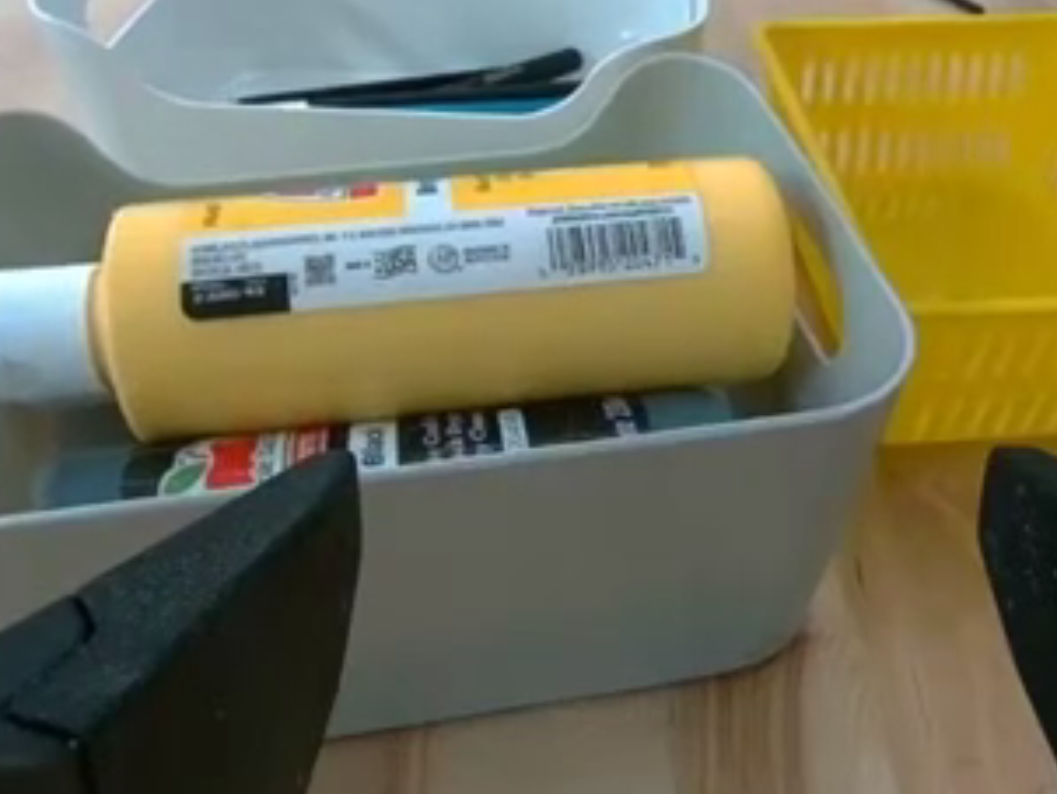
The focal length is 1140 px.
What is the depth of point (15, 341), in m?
0.22
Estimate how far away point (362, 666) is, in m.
0.21
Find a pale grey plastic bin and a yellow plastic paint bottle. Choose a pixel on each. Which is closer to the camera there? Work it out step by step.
Pale grey plastic bin: at (600, 515), depth ~ 19.4 cm
Yellow plastic paint bottle: at (442, 288), depth ~ 22.0 cm
Compare the depths: 19.4 < 22.0
Answer: pale grey plastic bin
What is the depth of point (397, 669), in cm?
21.7
